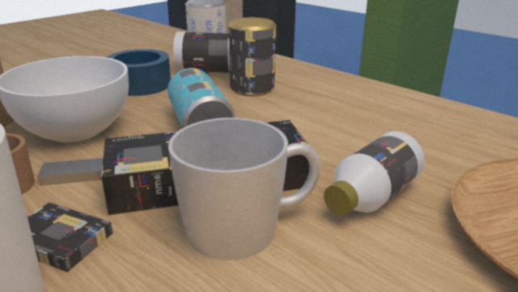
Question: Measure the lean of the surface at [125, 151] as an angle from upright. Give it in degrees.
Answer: 90

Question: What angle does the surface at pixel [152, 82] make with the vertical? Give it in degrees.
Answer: 0

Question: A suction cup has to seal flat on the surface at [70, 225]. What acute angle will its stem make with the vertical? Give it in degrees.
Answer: 0

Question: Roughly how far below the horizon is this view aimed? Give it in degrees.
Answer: 27

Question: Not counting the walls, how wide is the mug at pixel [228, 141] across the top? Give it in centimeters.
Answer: 9.3

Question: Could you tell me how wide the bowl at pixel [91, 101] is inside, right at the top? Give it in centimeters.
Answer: 14.7

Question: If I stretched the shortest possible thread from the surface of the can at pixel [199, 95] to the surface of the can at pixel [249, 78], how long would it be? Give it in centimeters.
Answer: 6.5

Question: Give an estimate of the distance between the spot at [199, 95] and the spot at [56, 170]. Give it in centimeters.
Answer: 18.2

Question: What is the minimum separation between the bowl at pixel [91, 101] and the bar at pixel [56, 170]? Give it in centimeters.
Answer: 4.2

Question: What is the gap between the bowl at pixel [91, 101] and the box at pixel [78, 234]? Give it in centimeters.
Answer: 12.0

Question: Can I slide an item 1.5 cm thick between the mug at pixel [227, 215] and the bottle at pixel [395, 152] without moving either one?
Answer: No.

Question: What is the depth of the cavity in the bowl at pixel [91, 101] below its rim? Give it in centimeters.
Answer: 7.3

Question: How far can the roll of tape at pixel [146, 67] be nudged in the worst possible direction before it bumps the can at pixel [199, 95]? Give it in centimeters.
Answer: 8.7

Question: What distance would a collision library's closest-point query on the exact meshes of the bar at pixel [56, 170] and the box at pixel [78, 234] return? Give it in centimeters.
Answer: 5.5

